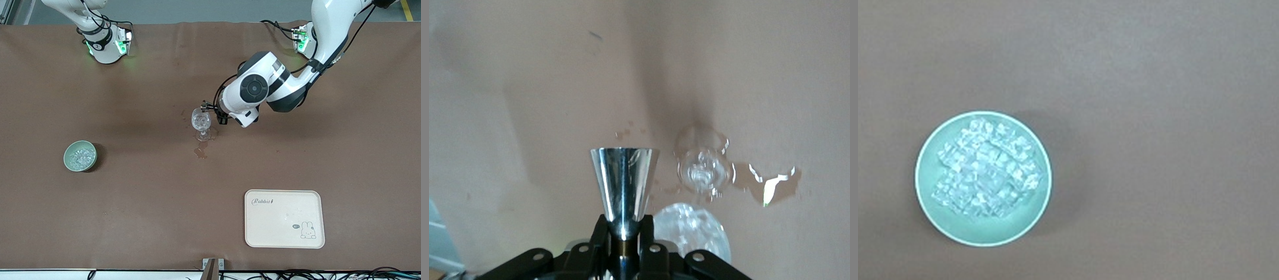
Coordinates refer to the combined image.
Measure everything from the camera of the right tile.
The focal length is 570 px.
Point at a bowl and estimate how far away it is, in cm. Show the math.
Location: (927, 200)
Edges: (916, 179), (1052, 179)
Size in pixels = 1052 − 916 = 136 px
Physical size ≈ 13.8 cm
Distance = focal length × physical size / size in pixels = 570 × 13.8 / 136 = 57.8 cm
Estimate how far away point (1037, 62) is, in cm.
59.2
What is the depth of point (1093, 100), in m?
0.597
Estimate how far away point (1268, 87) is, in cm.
59.1
